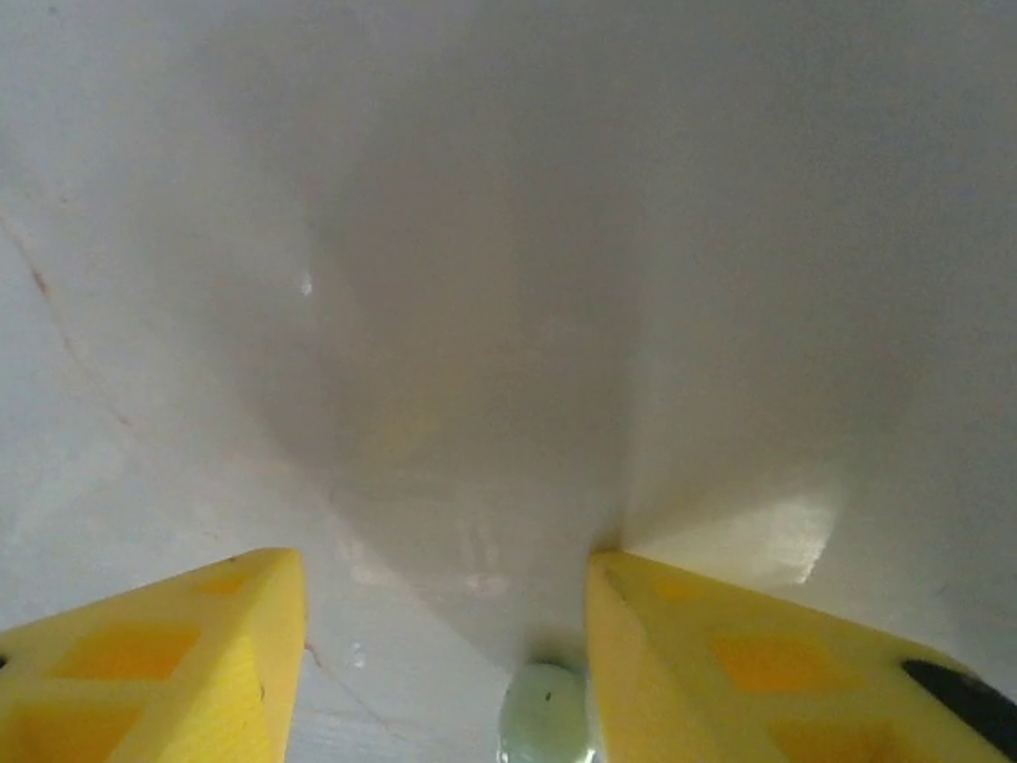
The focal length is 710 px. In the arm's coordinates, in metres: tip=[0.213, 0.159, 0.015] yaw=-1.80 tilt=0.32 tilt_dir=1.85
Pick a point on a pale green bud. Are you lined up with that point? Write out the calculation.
Pale green bud: pixel (546, 718)
Spot straight below the gripper: (455, 561)
Offset right in the picture: about 0.016 m
Offset up in the picture: about -0.019 m
Picture right, in the arm's axes = (cos(yaw), sin(yaw)) = (cos(-1.80), sin(-1.80)) = (-0.227, -0.974)
Picture up, in the arm's axes = (-sin(yaw), cos(yaw)) = (0.974, -0.227)
Move = offset right * picture right + offset up * picture up = 0.016 * (-0.227, -0.974) + (-0.019) * (0.974, -0.227) = (-0.022, -0.011) m
Target = tip + move = (0.213, 0.159) + (-0.022, -0.011) = (0.191, 0.148) m
Length of the move = sqrt((-0.022)^2 + (-0.011)^2) = 0.025 m
Lined up (within 0.02 m)? 0.025 >= 0.02, so no
